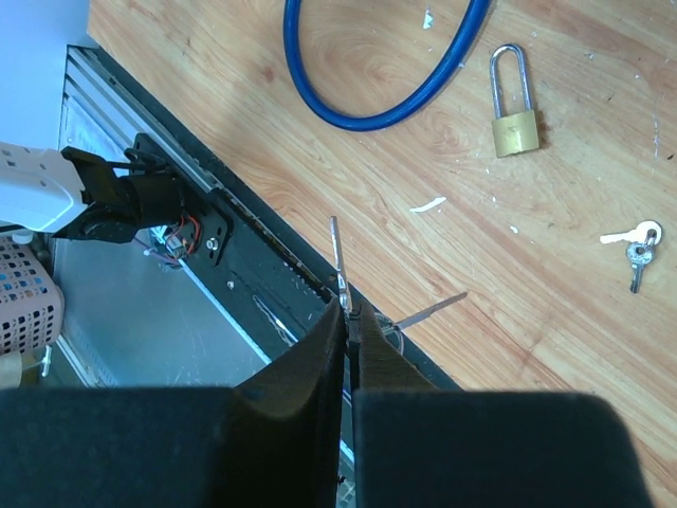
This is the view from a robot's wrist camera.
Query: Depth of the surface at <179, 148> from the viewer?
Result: 56.6 centimeters
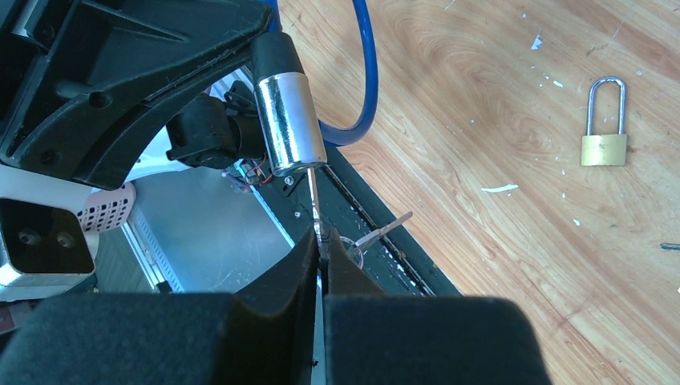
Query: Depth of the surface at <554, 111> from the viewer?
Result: 30.9 centimeters
